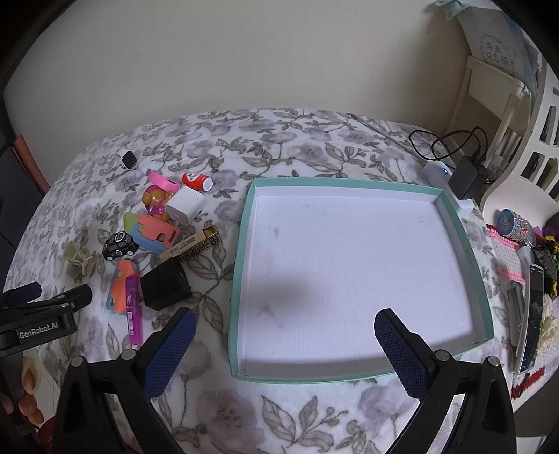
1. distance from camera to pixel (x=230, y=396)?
16.6 centimeters
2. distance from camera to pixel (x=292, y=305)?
21.3 centimeters
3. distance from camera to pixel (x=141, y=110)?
47.0 centimeters
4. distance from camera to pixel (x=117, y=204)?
31.2 centimeters
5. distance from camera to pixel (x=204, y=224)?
27.5 centimeters
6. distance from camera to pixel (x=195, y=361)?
18.4 centimeters
